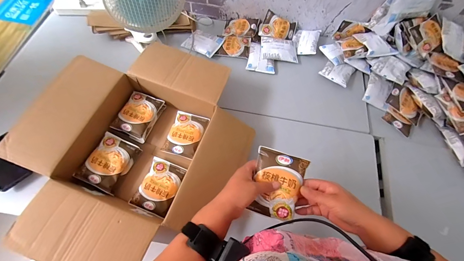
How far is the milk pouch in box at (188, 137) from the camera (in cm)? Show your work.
Opposite edges: (194, 114), (177, 154)
Physical size ≈ 12.5 cm
Size in the image = sqrt((194 - 177)^2 + (154 - 114)^2) = 43 px
Focal length ≈ 220 px
Distance = focal length * physical size / size in the image = 220 * 12.5 / 43 = 64.0 cm
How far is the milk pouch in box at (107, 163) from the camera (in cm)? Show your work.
Opposite edges: (123, 139), (92, 185)
Physical size ≈ 14.3 cm
Size in the image = sqrt((123 - 92)^2 + (185 - 139)^2) = 55 px
Distance = focal length * physical size / size in the image = 220 * 14.3 / 55 = 57.2 cm
